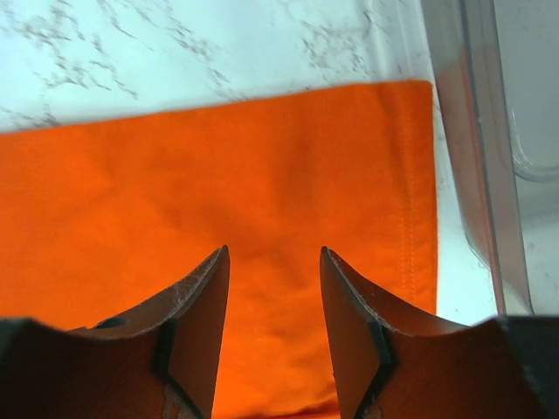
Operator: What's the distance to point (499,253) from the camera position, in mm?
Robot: 124 millimetres.
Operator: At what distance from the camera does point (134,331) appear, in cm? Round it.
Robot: 7 centimetres.
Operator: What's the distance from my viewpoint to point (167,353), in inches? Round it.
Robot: 3 inches.
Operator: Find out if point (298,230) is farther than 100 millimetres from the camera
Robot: Yes.
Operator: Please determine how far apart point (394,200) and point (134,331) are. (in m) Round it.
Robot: 0.17 metres.
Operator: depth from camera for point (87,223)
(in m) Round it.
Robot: 0.21 metres.
